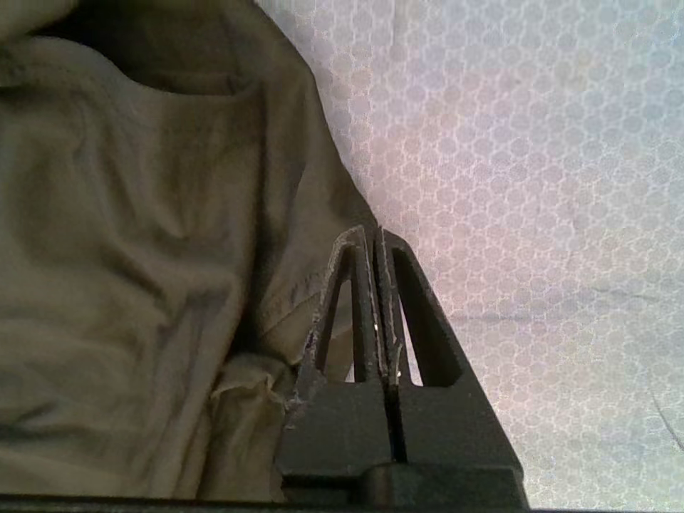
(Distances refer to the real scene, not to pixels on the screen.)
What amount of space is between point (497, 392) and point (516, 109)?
11.5cm

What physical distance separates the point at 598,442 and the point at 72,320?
22.4cm

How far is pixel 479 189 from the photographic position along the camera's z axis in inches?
6.88

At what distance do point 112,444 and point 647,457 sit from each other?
0.750 ft

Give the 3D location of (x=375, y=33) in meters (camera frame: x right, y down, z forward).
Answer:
(0.012, -0.078, 0.161)

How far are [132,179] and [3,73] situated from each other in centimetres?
5.0

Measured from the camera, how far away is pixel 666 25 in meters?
0.155

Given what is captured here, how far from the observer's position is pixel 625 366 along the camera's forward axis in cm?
19.0

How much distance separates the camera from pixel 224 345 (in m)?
0.166

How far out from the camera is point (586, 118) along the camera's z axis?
16.5 centimetres

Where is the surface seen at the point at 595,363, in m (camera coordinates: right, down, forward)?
(0.104, 0.044, 0.191)

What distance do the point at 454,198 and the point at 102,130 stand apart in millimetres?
127

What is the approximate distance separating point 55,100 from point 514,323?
0.619ft

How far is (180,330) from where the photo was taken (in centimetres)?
17.5

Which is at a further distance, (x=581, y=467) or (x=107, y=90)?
(x=581, y=467)

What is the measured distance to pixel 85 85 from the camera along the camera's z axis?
0.146 meters

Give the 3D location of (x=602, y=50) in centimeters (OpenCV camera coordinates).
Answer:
(8.9, -7.0, 15.8)

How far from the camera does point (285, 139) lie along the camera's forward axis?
16.0cm

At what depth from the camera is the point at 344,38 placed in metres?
0.161
